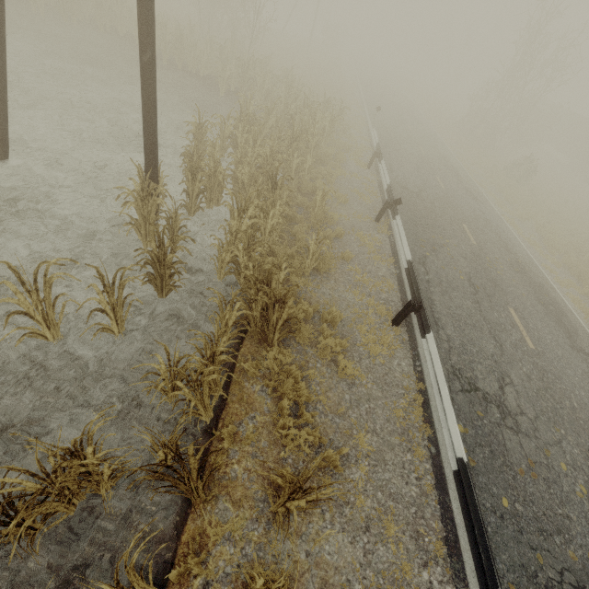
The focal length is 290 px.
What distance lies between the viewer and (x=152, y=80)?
5.37 m

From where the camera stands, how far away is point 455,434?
4770mm

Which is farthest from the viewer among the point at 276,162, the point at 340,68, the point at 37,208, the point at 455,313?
the point at 340,68

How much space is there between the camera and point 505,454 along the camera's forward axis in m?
5.58

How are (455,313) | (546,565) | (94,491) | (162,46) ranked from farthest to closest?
(162,46)
(455,313)
(546,565)
(94,491)

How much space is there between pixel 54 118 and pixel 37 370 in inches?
352

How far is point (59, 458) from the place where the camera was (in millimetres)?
2951

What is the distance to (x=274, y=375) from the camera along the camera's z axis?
503 cm

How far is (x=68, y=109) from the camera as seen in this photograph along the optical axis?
9812 mm

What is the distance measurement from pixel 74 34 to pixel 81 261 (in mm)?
16066

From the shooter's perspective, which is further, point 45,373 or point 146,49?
point 146,49

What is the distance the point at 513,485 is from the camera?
17.0 feet

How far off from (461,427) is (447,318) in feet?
10.0

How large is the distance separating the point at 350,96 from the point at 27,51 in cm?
2188

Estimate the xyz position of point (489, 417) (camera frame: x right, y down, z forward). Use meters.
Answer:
(4.00, 2.53, 6.05)

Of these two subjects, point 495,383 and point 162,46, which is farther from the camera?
point 162,46

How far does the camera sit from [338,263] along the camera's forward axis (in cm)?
836

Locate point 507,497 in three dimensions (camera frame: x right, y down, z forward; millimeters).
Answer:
(3626, 3453, 5012)

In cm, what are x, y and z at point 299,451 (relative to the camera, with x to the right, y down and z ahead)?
(8, 235, 441)

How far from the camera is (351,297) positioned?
754 centimetres

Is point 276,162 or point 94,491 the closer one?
point 94,491

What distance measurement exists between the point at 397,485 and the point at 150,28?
335 inches
